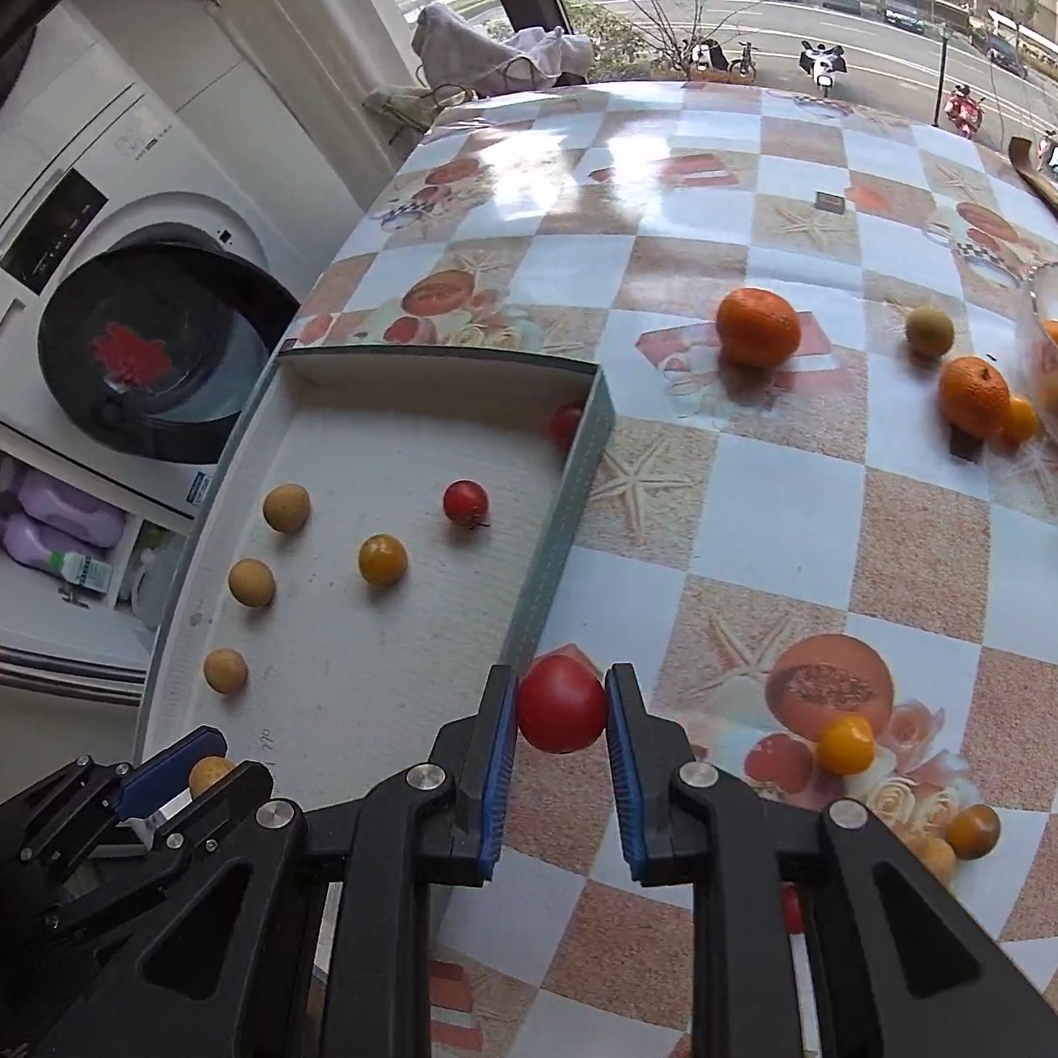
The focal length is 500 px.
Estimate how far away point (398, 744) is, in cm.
19.7
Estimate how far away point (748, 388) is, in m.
0.204
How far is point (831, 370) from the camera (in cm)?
19.5
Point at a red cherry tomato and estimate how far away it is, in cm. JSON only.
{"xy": [561, 704], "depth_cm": 11.0}
